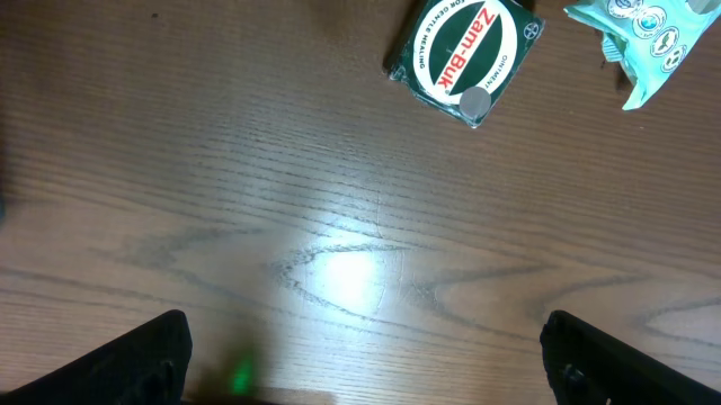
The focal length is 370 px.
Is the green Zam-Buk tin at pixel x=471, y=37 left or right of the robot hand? Right.
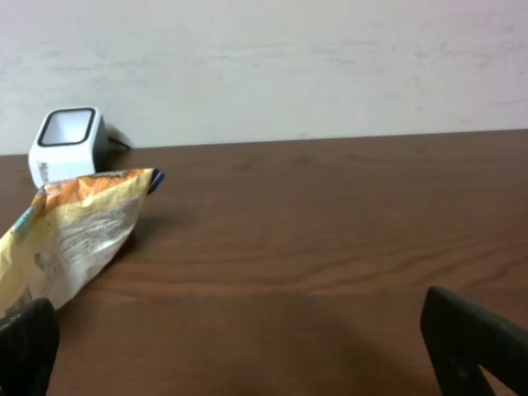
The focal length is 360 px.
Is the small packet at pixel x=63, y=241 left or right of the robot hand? Left.
